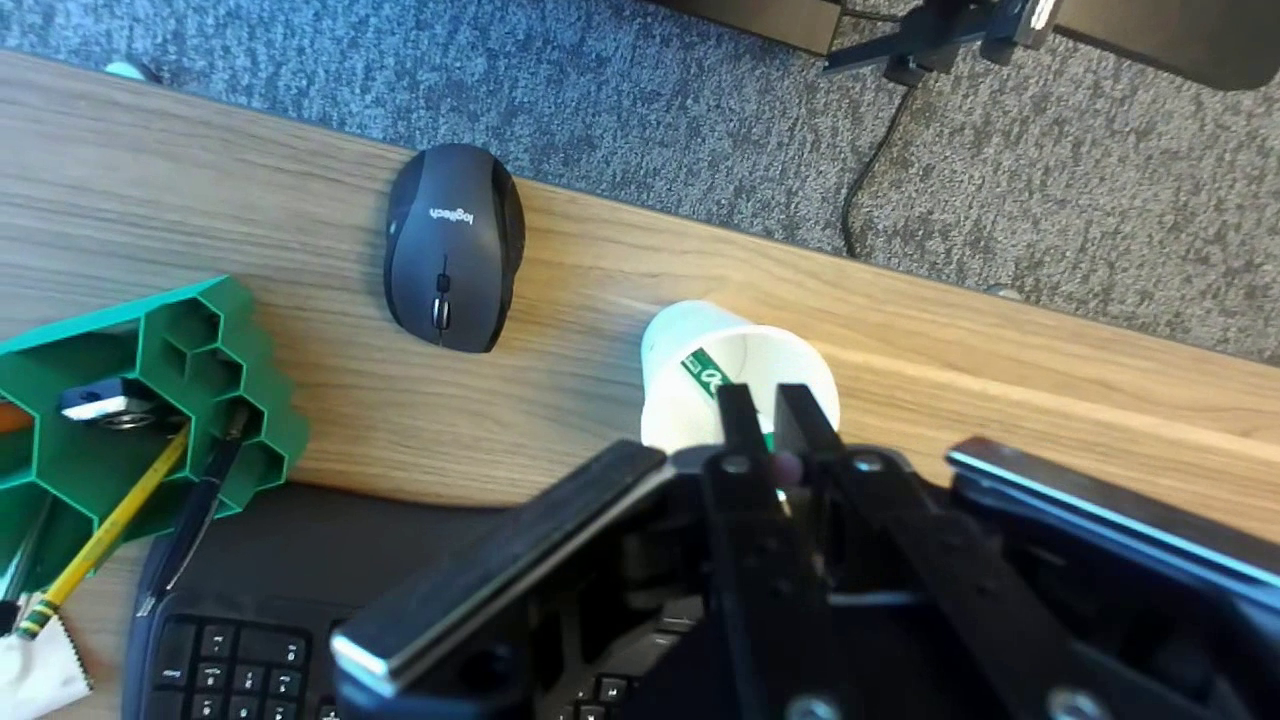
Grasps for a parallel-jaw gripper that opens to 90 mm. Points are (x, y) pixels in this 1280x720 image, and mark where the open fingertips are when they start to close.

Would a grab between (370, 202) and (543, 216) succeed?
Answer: Yes

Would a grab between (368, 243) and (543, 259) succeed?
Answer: Yes

